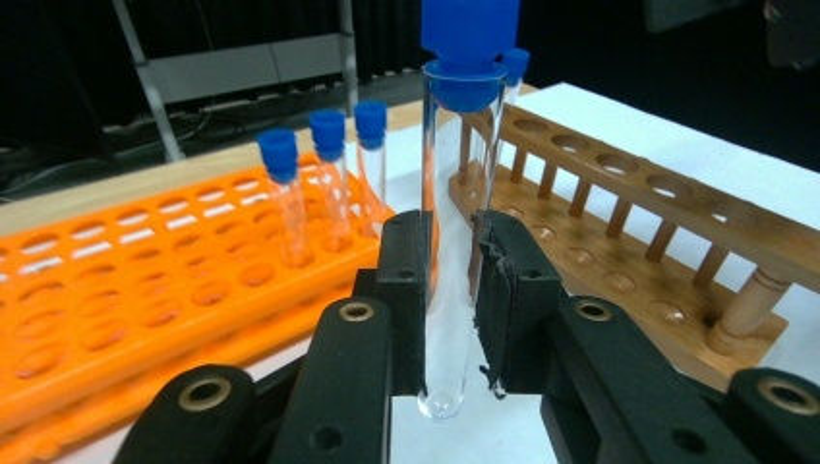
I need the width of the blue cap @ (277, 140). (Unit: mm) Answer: About 14 mm.
